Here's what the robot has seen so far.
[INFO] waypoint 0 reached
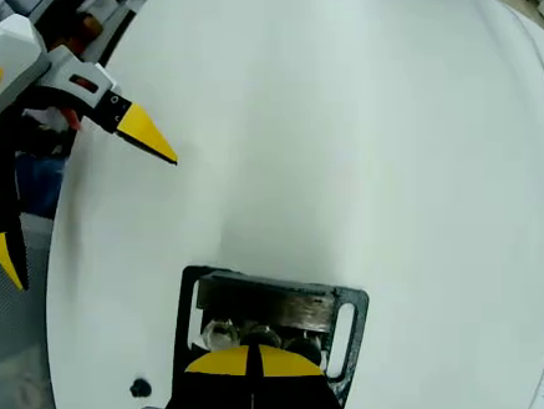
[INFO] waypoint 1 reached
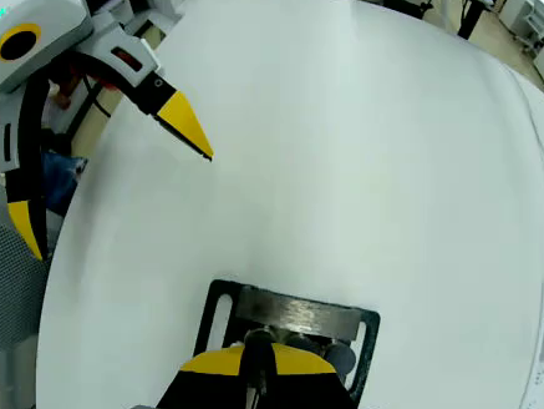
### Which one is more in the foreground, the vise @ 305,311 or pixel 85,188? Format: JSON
{"answer": "vise @ 305,311"}

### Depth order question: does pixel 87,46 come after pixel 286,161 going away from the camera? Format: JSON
{"answer": false}

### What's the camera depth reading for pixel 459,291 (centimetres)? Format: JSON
{"answer_cm": 19.2}

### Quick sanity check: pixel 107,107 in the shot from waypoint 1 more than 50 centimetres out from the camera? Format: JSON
{"answer": true}

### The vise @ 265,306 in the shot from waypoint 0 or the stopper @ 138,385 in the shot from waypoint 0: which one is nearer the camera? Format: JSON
{"answer": "vise"}

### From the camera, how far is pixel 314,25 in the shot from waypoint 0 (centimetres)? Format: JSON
{"answer_cm": 23.1}

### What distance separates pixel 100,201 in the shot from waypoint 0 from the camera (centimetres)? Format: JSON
{"answer_cm": 21.5}

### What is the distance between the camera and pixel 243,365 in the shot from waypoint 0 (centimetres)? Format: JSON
{"answer_cm": 8.3}

